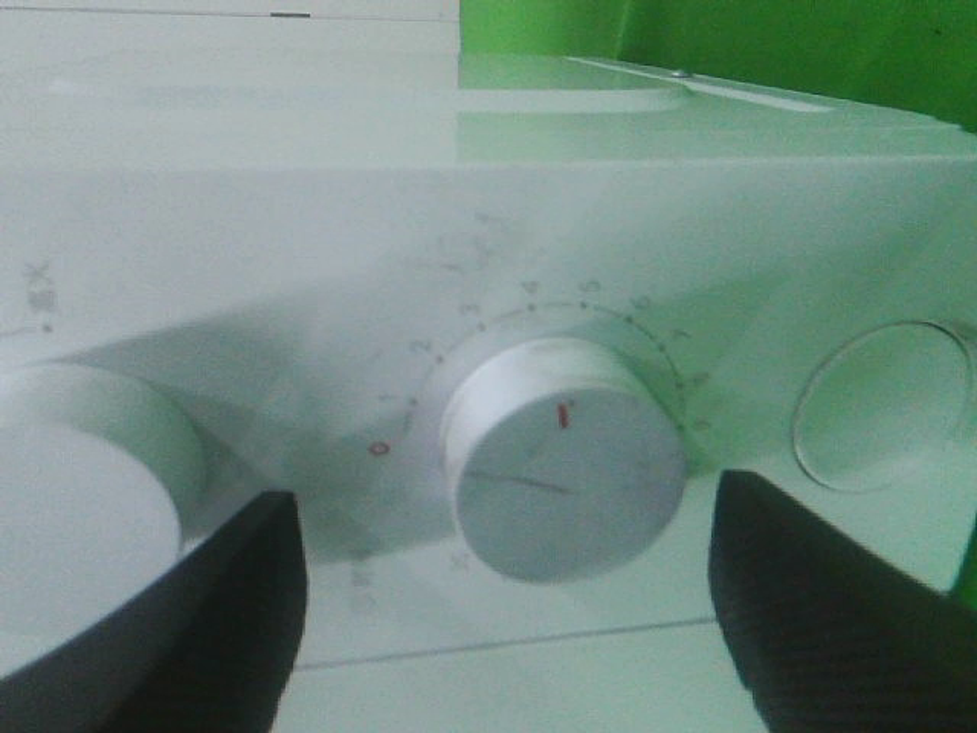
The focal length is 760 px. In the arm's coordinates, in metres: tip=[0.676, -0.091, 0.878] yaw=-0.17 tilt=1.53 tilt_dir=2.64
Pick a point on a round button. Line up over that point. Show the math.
Round button: pixel (884, 403)
Going straight down, the gripper lands at: (519, 536)
Offset right in the image ≈ -0.007 m (as if seen from straight overhead; perspective puts the point's pixel right of the landing spot)
Offset up in the image ≈ 0.020 m
Image right, in the arm's axes = (cos(yaw), sin(yaw)) = (cos(-0.17), sin(-0.17)) = (0.986, -0.169)
Image up, in the arm's axes = (-sin(yaw), cos(yaw)) = (0.169, 0.986)
Move = offset right × image right + offset up × image up = -0.007 × (0.986, -0.169) + 0.020 × (0.169, 0.986) = (-0.004, 0.021) m
Target = tip + move = (0.676, -0.091) + (-0.004, 0.021) = (0.672, -0.070) m
Distance to move = √((-0.004)² + 0.021²) = 0.021 m
Already lined up (within 0.02 m)? 0.021 ≥ 0.02, so no
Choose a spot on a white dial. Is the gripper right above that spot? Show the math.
White dial: pixel (564, 460)
Going straight down, the gripper lands at: (519, 536)
Offset right in the image ≈ 0.010 m
Offset up in the image ≈ 0.014 m
Image right, in the arm's axes = (cos(yaw), sin(yaw)) = (cos(-0.17), sin(-0.17)) = (0.986, -0.169)
Image up, in the arm's axes = (-sin(yaw), cos(yaw)) = (0.169, 0.986)
Move = offset right × image right + offset up × image up = 0.010 × (0.986, -0.169) + 0.014 × (0.169, 0.986) = (0.012, 0.012) m
Target = tip + move = (0.676, -0.091) + (0.012, 0.012) = (0.688, -0.079) m
Distance to move = √(0.012² + 0.012²) = 0.017 m
Lined up (within 0.02 m)? 0.017 < 0.02, so yes
